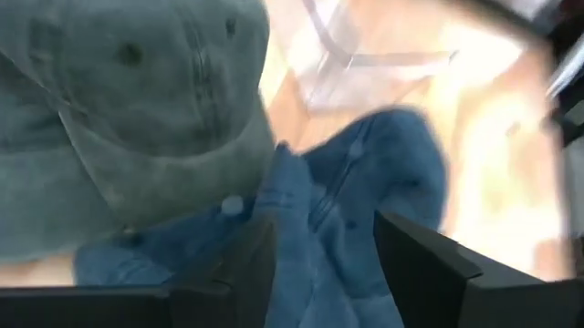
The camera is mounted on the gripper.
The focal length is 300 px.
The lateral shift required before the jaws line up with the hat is 0.116 m left.
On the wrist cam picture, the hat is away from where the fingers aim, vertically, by 0.005 m up.
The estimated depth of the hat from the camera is 0.197 m.
